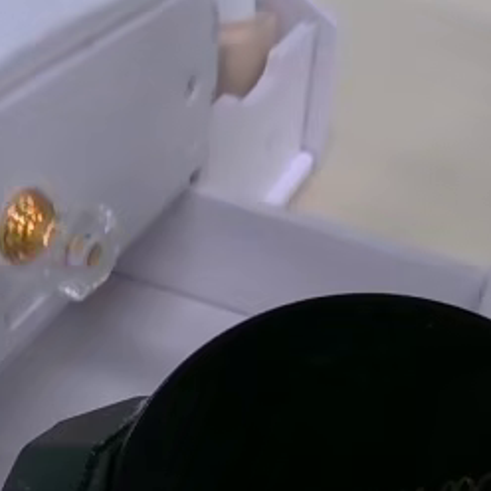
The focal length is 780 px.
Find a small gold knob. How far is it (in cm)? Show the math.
Location: (26, 222)
Edges: (5, 257), (46, 199)
Span in pixels = sqrt((46 - 5)^2 + (257 - 199)^2) = 71 px
True span: about 1.4 cm
Depth = focal length * true span / span in pixels = 780 * 1.4 / 71 = 15.4 cm
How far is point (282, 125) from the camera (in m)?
0.298
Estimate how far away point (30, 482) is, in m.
0.073
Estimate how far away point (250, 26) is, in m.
0.264
